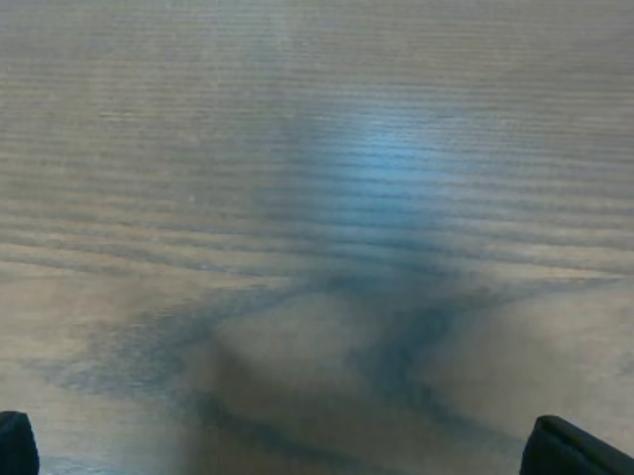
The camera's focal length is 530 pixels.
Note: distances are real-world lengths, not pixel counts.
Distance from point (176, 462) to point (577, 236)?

17.7 cm

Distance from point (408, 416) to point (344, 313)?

4.3 cm

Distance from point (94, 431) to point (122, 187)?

9.9 cm

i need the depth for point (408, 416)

18.8 cm

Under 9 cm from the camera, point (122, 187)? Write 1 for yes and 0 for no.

0

